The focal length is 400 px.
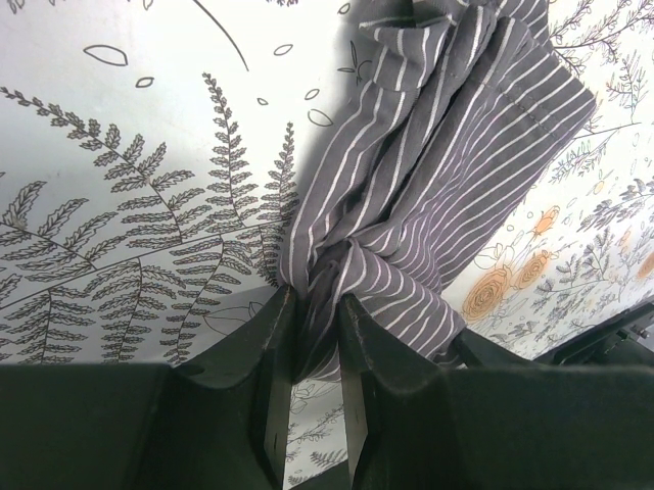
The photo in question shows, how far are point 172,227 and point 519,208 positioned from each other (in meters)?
0.177

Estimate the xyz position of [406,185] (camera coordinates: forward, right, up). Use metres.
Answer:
(0.134, 0.029, 0.021)

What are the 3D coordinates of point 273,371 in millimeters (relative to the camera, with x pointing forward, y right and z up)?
(74, -8, -23)

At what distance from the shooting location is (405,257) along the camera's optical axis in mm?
151

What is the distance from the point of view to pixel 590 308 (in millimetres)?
360

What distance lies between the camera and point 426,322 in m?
0.157

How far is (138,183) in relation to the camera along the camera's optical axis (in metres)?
0.107

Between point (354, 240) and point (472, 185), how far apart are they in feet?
0.196

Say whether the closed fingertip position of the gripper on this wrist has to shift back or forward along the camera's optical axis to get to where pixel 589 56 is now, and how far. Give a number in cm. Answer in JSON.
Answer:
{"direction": "forward", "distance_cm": 2.7}

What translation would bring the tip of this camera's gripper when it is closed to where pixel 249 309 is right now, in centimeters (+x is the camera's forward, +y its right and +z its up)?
(0.1, -2.5, -0.5)

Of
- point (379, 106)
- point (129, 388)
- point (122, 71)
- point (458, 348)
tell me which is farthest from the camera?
point (458, 348)

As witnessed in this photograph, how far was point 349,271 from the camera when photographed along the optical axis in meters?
0.131

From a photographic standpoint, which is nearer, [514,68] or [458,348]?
[514,68]

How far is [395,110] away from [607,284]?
33.6 cm

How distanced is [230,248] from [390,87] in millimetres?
70

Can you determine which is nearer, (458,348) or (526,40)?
(526,40)

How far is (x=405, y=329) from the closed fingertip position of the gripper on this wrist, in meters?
0.038

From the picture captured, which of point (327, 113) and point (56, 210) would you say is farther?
point (327, 113)

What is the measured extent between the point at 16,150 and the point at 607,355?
1.691 feet

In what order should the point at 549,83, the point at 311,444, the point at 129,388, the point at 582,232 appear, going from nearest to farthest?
the point at 129,388, the point at 549,83, the point at 311,444, the point at 582,232

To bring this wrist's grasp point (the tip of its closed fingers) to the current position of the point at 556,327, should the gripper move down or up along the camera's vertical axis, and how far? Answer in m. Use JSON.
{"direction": "down", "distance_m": 0.049}

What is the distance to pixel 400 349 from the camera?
0.289ft

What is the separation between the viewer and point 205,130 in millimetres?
109

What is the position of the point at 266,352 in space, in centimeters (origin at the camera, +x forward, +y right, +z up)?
(8.6, -1.1, -2.2)

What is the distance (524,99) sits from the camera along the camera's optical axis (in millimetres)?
140

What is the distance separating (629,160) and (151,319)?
288 millimetres

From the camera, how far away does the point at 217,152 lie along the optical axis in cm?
11.4
